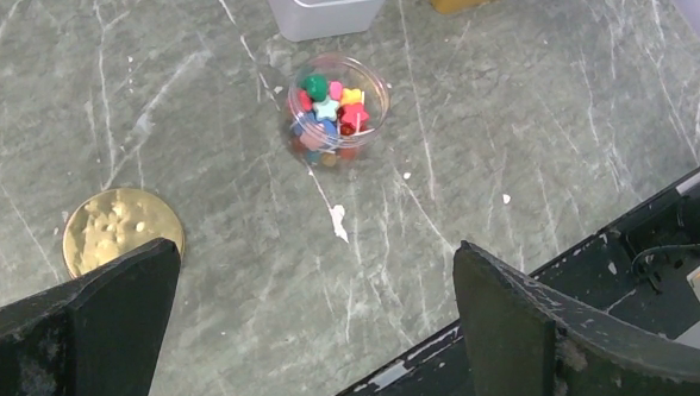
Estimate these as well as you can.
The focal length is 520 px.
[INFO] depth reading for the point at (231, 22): 47.2 cm
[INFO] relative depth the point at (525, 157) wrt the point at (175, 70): 9.7 cm
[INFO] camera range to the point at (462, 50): 55.4 cm
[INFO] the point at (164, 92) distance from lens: 42.9 cm
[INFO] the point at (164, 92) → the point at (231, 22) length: 9.7 cm
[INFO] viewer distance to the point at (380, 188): 46.8 cm
